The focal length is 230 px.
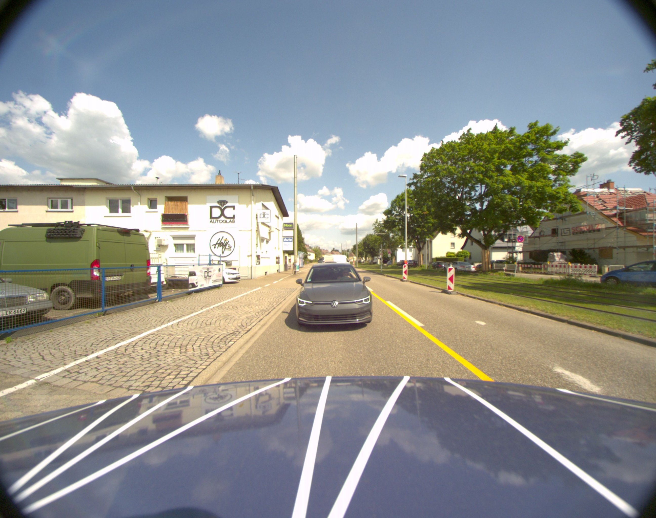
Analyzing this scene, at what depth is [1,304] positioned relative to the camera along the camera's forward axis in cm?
441

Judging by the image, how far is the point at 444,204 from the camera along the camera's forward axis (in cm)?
2434

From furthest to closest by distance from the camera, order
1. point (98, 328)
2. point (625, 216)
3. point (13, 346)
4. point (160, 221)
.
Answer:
point (625, 216)
point (160, 221)
point (98, 328)
point (13, 346)

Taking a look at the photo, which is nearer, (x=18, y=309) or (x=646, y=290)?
(x=18, y=309)

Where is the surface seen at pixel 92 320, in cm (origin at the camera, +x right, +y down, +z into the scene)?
(-630, 157, 612)

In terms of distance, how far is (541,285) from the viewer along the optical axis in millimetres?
14354

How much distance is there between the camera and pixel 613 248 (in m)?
22.9

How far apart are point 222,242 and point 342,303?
15758 millimetres

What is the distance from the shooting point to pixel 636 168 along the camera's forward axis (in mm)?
10651

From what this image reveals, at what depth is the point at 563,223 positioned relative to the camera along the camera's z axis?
2872 cm

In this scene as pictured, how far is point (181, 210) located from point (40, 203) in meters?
11.2

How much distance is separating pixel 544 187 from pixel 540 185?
24cm

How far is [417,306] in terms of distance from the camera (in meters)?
7.90

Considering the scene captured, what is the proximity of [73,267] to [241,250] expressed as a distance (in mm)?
11376

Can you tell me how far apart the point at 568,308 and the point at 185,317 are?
39.6 feet

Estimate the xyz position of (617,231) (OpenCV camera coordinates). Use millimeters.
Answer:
(29265, -3095, 23401)

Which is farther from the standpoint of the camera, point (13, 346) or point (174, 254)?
point (174, 254)

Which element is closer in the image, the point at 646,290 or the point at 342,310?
the point at 342,310

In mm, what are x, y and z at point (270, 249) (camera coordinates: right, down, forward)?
(-5715, -1177, 22407)

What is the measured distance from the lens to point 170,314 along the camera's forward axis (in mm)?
6829

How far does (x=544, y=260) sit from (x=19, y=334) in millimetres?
41281

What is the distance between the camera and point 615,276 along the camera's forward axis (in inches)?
488

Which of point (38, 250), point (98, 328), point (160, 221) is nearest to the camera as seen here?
point (98, 328)
